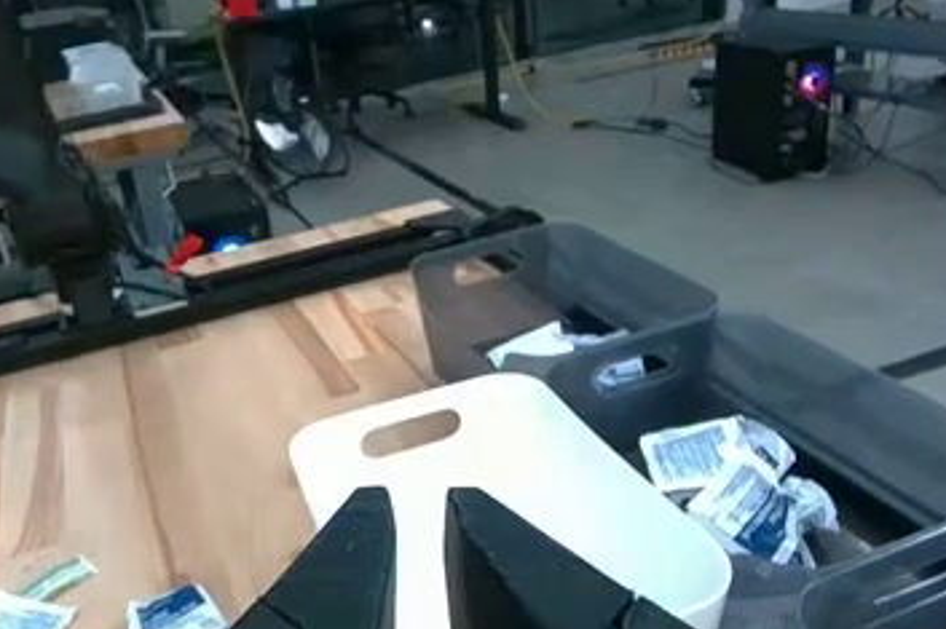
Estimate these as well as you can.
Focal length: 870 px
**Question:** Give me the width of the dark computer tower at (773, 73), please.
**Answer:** 0.42 metres

